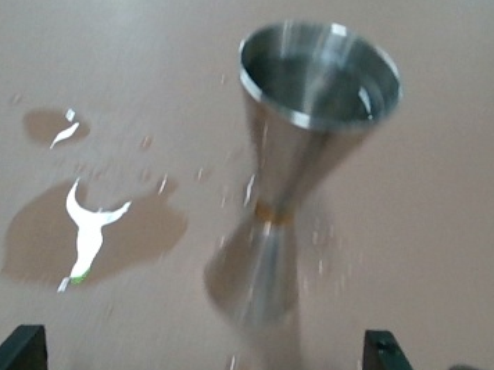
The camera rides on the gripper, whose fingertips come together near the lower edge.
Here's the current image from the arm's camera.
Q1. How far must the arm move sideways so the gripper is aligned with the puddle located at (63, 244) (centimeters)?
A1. Left by 7 cm.

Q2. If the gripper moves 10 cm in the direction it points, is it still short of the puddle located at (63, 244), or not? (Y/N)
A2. N.

